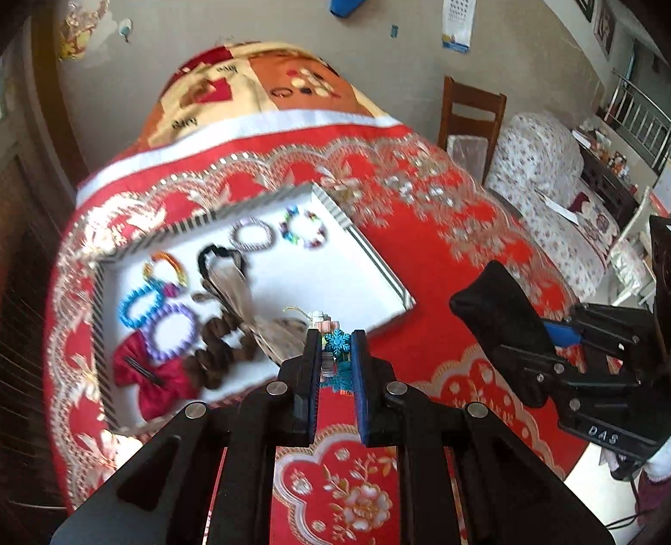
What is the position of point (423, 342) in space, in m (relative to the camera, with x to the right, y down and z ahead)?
(0.097, 0.077, 0.273)

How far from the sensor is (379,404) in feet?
0.248

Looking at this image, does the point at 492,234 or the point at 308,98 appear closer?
the point at 492,234

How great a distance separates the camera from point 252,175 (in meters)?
0.394

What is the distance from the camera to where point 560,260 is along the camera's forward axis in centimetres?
90.4

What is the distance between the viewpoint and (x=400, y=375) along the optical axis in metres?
0.248

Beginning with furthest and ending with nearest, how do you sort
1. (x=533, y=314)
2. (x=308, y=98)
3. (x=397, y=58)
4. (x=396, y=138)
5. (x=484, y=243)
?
(x=397, y=58)
(x=396, y=138)
(x=308, y=98)
(x=484, y=243)
(x=533, y=314)

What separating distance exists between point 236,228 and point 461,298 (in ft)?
0.961

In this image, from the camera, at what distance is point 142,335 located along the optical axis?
0.226 metres

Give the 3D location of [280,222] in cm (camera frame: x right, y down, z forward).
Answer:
(-7.4, -6.7, 35.0)

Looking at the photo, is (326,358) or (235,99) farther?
(235,99)

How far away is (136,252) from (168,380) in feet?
0.607

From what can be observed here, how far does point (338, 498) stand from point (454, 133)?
1.132m

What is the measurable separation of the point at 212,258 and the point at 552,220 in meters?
1.461

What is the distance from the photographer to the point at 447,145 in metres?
0.900

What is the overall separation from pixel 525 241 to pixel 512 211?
808 mm

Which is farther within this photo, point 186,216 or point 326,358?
point 186,216

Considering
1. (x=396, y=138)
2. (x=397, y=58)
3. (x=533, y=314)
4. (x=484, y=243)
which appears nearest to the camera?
(x=533, y=314)

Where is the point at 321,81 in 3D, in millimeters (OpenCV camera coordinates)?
(-34, -483, 542)

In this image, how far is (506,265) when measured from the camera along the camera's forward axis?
361 millimetres

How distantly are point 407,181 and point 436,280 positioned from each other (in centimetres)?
22.2

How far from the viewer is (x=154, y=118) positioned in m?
0.423

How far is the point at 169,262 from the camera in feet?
0.969
